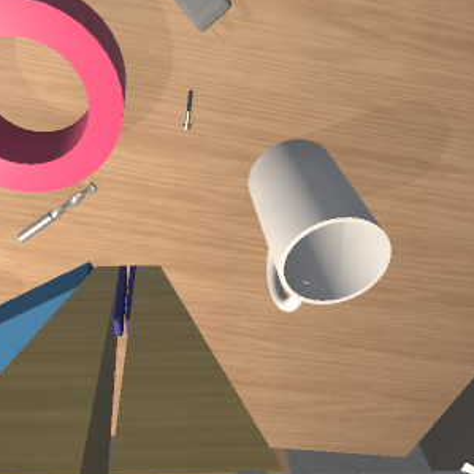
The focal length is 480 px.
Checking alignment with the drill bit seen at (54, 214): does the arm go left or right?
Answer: left
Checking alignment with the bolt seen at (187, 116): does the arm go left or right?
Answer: right
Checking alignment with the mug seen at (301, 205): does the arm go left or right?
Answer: right
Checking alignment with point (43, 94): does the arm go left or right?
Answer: left
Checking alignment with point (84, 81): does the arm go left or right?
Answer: left
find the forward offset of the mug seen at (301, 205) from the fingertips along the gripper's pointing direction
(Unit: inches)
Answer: about 6.1 in
